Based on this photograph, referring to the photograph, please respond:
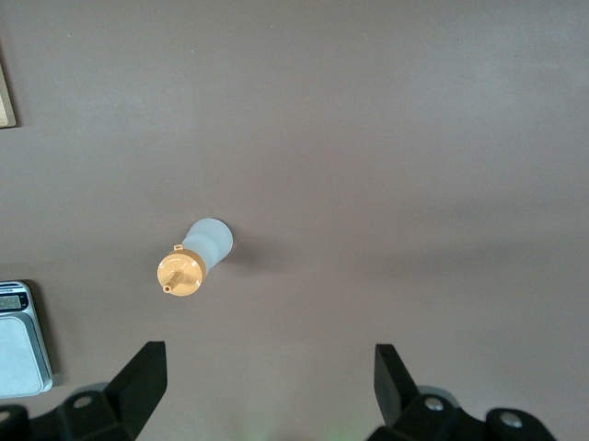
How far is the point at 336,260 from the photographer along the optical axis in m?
0.57

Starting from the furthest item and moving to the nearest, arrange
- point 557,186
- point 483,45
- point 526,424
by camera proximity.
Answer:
point 557,186, point 483,45, point 526,424

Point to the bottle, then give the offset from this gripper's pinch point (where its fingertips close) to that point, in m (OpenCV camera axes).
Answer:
[195, 257], offset (-0.107, -0.018, 0.252)

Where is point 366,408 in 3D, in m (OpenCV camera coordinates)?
(0.125, 0.335, 0.634)

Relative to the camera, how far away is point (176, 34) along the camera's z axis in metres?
0.50

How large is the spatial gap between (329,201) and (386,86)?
0.610 ft

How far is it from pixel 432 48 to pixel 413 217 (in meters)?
0.24

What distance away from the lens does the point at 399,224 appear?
1.824 ft

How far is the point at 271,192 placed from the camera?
54.8cm

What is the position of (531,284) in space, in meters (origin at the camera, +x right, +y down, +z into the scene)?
(0.383, 0.102, 0.576)

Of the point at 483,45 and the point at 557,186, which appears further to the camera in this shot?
the point at 557,186

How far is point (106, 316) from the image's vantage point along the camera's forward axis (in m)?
0.60

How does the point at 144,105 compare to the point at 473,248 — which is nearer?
the point at 144,105

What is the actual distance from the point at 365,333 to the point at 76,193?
0.52 metres

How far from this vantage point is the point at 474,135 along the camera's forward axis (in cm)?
52.4

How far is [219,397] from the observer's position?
63.4 centimetres

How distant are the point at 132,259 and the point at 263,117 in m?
0.31

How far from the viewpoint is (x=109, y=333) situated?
1.997ft
